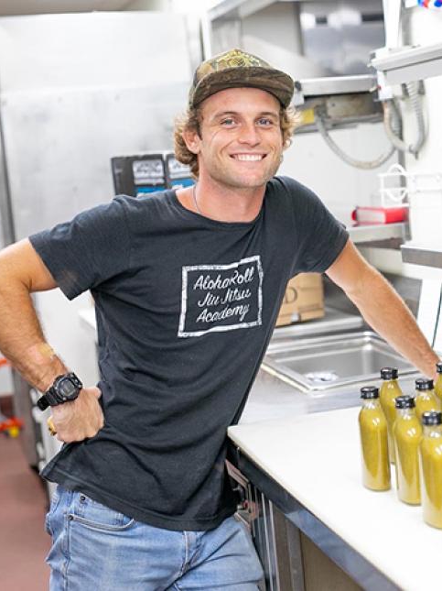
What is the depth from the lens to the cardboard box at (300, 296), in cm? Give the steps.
Edge pixels: (301, 273), (301, 322)
Real size across the view ≈ 21.3 cm
Apparent size = 322 - 273 = 49 px
Focal length ≈ 1050 px
Distance from the camera = focal length × real size / apparent size = 1050 × 21.3 / 49 = 456.4 cm
